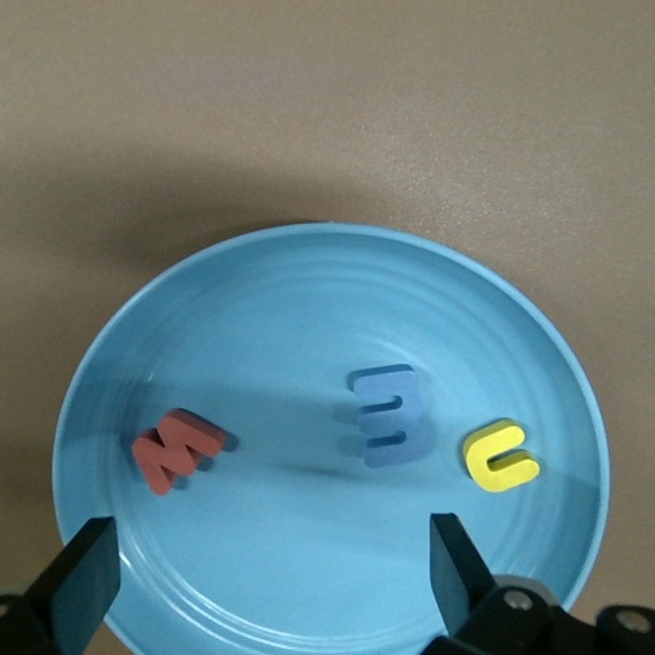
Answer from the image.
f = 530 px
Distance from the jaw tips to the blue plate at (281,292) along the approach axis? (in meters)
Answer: 0.035 m
